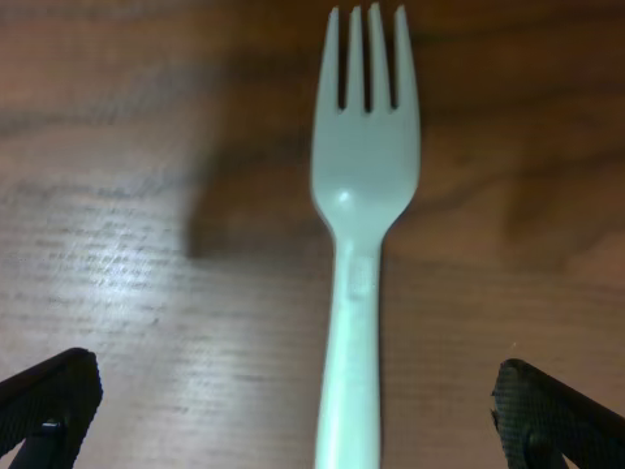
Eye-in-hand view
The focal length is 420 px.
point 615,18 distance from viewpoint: 103 mm
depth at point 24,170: 113 mm
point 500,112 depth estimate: 110 mm
